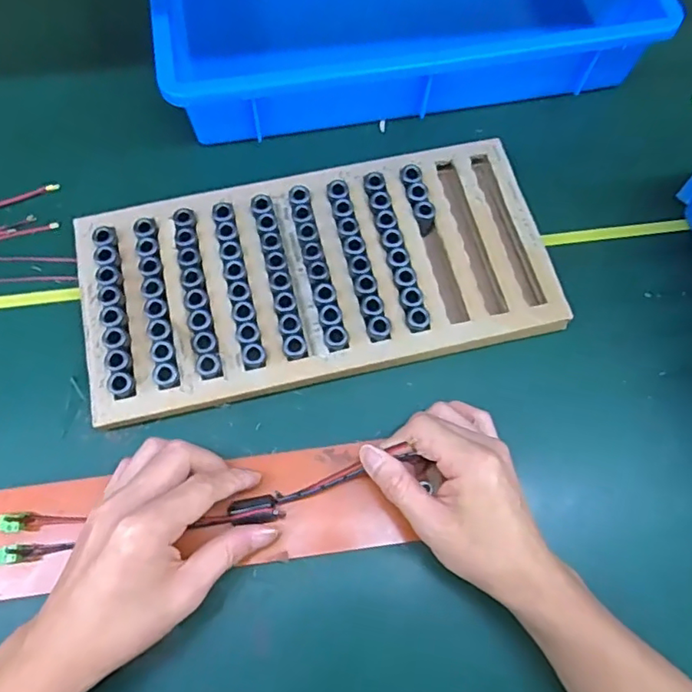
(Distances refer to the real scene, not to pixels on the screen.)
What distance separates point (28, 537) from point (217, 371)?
167 mm

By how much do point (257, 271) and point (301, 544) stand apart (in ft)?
0.669

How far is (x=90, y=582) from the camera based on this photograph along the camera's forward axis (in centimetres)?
30.7

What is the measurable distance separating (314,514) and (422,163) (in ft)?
0.973

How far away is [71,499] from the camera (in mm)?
401

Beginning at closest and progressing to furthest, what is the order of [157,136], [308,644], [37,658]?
[37,658] → [308,644] → [157,136]

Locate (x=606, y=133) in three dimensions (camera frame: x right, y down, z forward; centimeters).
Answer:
(23.9, -19.4, 51.5)

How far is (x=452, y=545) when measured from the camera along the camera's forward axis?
0.337m

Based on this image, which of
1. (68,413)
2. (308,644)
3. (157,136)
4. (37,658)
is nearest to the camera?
(37,658)

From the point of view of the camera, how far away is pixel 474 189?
1.525ft

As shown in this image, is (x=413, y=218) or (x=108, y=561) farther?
(x=413, y=218)

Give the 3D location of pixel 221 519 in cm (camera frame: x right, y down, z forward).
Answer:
(-8.2, 11.5, 37.2)

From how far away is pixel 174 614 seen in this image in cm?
32.4

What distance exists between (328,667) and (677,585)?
25.3 cm

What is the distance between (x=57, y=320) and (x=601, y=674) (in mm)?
444

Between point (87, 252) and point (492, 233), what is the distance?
0.320 metres

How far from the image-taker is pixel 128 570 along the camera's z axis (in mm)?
307

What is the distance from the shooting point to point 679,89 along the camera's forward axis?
51.0 centimetres

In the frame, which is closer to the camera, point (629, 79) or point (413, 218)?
point (413, 218)

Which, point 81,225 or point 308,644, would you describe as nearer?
point 308,644

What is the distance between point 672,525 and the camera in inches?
16.23

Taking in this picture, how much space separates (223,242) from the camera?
441 millimetres

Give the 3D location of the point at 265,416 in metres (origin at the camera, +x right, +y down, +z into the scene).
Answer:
(-0.061, 0.053, 0.421)
